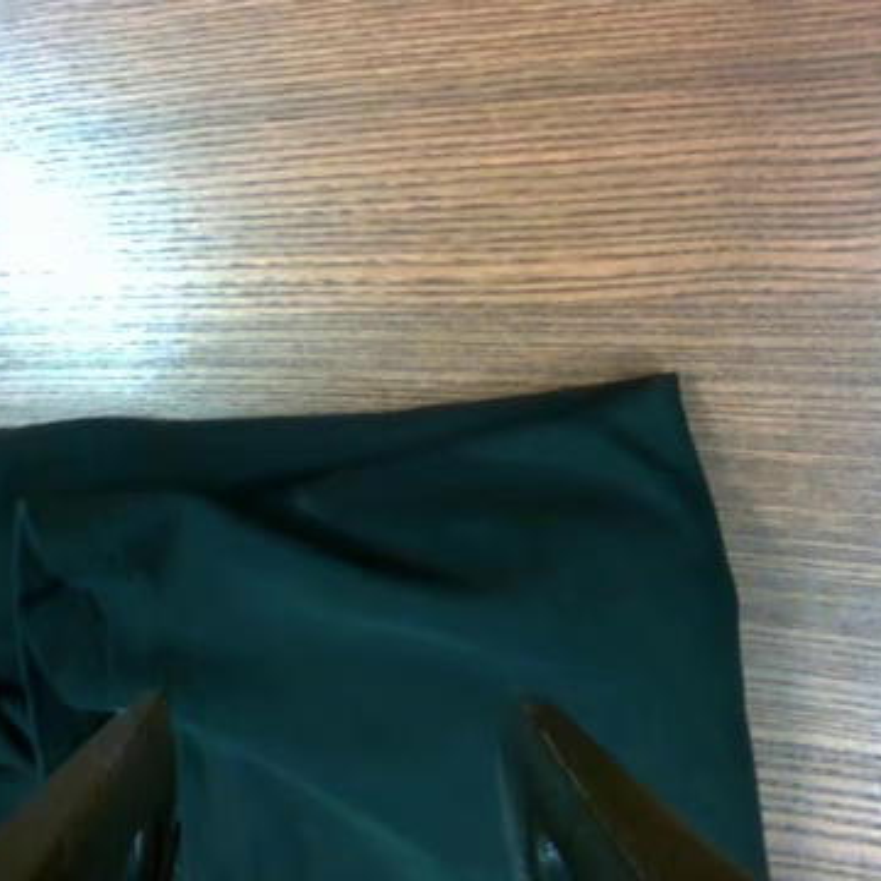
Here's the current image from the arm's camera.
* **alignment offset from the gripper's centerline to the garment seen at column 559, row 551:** 54mm to the right, 46mm down.
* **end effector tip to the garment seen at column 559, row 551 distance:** 132mm.
